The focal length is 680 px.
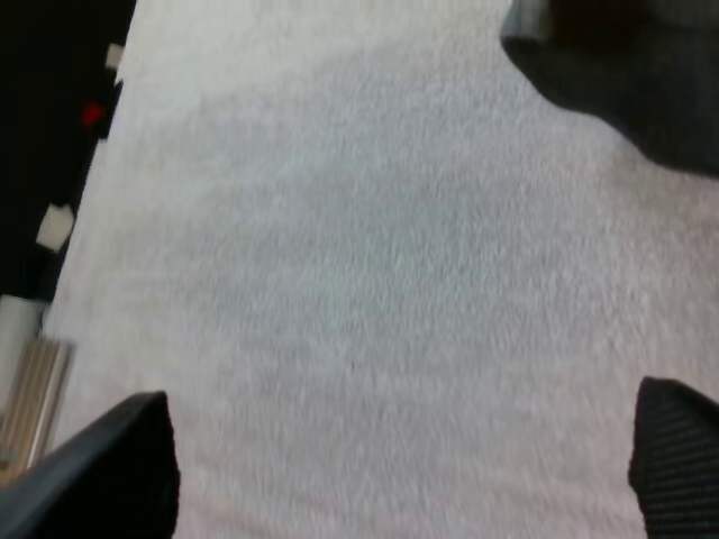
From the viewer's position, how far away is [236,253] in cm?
62.1

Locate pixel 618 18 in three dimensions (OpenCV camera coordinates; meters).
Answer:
(0.133, -0.139, 0.365)

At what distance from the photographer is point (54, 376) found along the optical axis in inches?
28.10

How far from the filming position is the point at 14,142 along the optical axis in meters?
1.195

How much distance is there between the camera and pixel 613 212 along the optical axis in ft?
1.367

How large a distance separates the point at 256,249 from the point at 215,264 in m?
0.054

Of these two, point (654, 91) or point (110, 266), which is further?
point (110, 266)

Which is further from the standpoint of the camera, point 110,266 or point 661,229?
point 110,266

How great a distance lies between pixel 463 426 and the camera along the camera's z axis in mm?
437

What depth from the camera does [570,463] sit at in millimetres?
391

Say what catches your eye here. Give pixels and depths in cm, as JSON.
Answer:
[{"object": "towel", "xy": [640, 78], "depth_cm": 38.1}]

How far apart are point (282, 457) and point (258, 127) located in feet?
1.027

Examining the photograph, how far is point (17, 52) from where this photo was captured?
116.8cm

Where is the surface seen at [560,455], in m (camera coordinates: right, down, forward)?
(0.110, 0.101, 0.395)

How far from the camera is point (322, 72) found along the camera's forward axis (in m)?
0.619

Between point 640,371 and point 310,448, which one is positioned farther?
point 310,448

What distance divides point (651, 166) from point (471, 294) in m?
0.135

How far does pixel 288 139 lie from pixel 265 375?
0.708 ft
